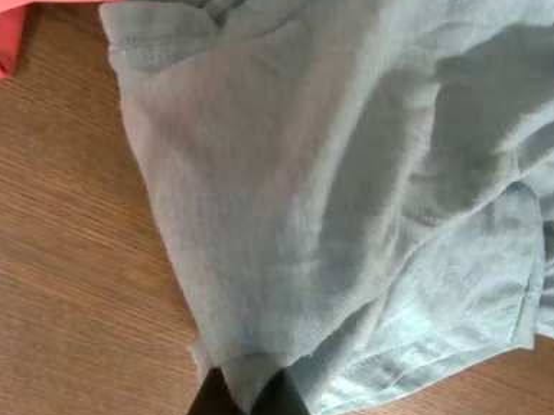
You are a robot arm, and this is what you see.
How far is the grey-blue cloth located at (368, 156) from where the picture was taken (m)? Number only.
0.193
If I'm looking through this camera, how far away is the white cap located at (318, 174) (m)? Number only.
Can't see any white cap.
